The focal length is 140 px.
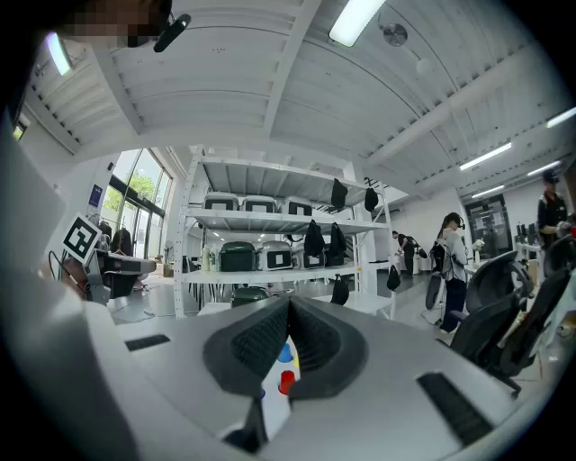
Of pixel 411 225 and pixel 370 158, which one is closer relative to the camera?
pixel 370 158

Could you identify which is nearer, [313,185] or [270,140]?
[313,185]

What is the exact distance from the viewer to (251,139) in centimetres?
164.4

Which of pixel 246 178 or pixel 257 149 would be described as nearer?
pixel 246 178

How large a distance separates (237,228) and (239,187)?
0.441m

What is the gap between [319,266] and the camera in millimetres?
1249

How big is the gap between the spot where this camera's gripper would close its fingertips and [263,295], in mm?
973

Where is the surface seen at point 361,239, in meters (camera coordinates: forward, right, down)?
(1.838, 1.009, 0.132)

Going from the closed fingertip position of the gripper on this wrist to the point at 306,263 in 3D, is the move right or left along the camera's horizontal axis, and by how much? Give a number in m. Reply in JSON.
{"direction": "right", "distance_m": 0.139}

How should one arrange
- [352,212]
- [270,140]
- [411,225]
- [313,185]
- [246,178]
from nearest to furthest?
1. [246,178]
2. [313,185]
3. [270,140]
4. [352,212]
5. [411,225]

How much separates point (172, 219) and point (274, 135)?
17.960ft

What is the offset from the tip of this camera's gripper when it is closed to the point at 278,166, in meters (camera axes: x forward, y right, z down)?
(0.933, -0.099, -0.580)

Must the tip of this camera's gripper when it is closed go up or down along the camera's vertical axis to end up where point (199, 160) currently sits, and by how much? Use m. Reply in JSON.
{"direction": "up", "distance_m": 0.578}

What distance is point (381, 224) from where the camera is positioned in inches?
52.39

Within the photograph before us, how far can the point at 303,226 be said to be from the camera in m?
1.317

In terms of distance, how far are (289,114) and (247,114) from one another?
21.88 inches

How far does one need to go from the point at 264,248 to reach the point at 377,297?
1461 mm

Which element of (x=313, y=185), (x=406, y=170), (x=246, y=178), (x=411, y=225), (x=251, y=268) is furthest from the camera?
(x=411, y=225)

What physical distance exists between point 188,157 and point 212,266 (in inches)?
158.56

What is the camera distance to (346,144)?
6.597 feet

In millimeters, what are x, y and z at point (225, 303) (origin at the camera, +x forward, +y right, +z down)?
(1209, -675, 746)

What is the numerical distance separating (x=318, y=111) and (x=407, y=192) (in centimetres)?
311.2

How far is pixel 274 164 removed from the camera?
1.031 meters

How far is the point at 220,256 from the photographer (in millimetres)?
1000

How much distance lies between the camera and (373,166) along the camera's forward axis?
2248 millimetres

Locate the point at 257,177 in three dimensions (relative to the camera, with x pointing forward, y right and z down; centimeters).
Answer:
(122.0, -32.0, -50.4)

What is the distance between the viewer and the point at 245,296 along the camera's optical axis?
3.057ft
